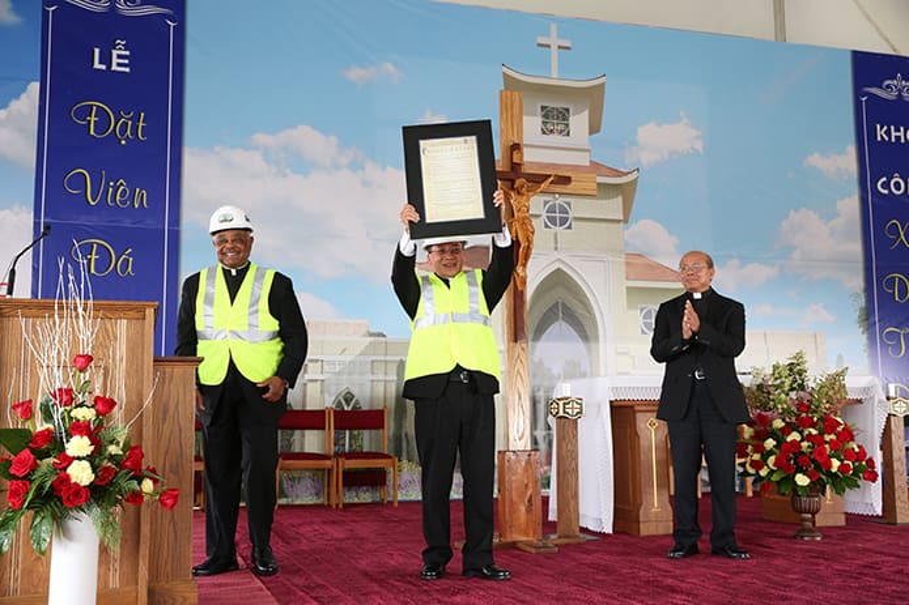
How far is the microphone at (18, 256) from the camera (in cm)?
328.5
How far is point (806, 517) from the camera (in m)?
4.97
